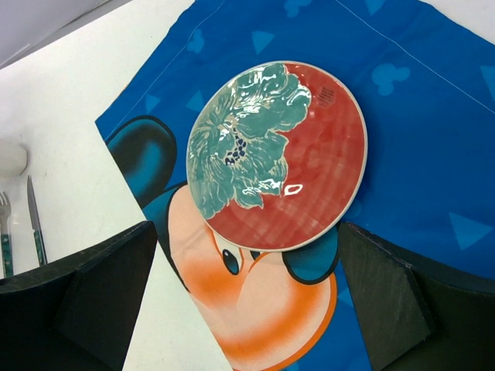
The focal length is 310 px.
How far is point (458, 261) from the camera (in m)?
0.265
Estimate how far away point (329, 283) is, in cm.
31.3
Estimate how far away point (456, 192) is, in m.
0.273
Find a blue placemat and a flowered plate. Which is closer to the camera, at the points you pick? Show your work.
Blue placemat: at (418, 73), depth: about 30.1 cm
Flowered plate: at (277, 147), depth: about 35.1 cm
Compare the depths: 30.1 < 35.1
Answer: blue placemat
